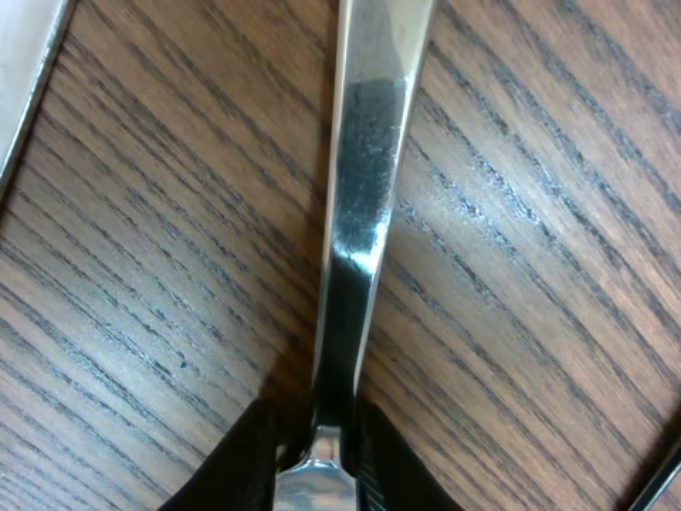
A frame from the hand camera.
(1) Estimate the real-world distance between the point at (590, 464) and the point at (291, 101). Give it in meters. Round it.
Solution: ~0.10 meters
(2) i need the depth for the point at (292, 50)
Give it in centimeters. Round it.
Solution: Its depth is about 7 centimeters.
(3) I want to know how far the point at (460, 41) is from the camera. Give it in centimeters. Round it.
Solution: About 8 centimeters.
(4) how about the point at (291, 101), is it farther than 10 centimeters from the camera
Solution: nope
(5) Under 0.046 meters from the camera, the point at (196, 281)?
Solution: nope
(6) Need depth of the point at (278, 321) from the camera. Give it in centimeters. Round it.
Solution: It's 9 centimeters away.
